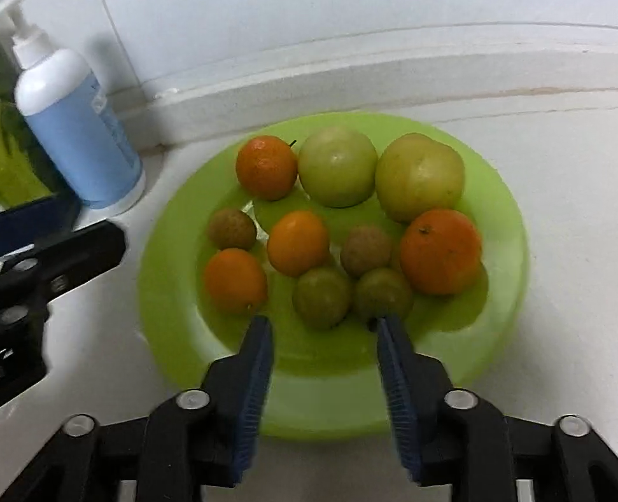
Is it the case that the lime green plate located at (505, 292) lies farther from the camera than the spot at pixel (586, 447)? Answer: Yep.
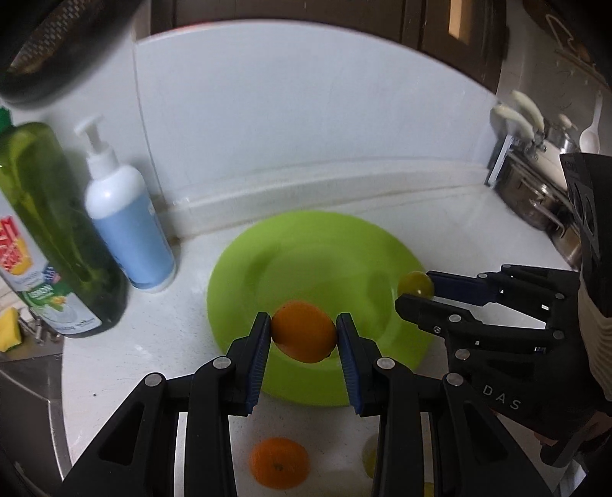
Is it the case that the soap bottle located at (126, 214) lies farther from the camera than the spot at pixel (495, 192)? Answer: Nope.
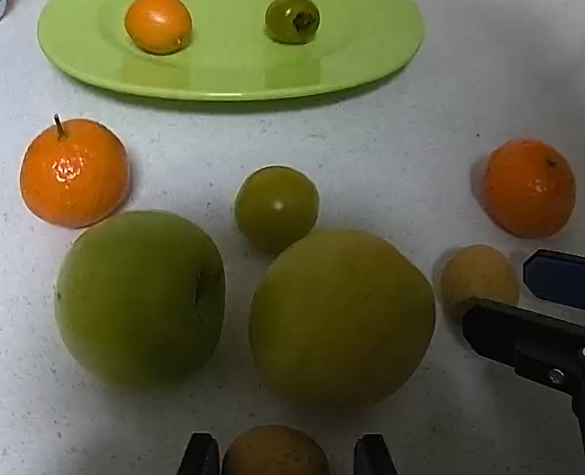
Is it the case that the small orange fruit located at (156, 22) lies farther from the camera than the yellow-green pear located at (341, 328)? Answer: Yep.
